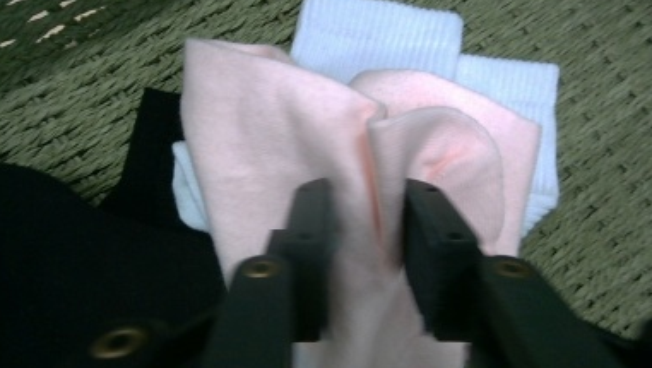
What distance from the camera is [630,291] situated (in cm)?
16.4

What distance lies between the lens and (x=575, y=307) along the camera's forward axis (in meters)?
0.161

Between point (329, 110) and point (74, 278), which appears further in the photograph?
point (74, 278)

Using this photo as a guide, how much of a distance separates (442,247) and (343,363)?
0.046 meters

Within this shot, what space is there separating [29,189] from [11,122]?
0.042 m

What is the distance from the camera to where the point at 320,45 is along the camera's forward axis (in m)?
0.159

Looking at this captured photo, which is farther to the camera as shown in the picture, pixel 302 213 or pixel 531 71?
pixel 531 71

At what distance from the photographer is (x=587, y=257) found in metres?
0.165

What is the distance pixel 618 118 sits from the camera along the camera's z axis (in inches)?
6.91

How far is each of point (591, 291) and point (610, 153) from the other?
66mm

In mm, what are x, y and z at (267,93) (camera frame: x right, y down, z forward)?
(-16, -25, 104)

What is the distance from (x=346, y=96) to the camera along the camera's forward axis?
103mm

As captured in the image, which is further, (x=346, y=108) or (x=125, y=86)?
(x=125, y=86)

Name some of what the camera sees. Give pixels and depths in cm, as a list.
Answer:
- black cloth (52, 264): 13.4 cm
- pink sock (344, 204): 10.1 cm
- pale blue ribbed sock (379, 33): 15.9 cm

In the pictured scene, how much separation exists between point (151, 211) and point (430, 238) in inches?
4.36

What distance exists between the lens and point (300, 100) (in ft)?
0.333

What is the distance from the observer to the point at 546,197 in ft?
0.511

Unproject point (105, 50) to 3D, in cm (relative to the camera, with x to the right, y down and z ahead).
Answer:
(-9.6, -5.8, 16.2)
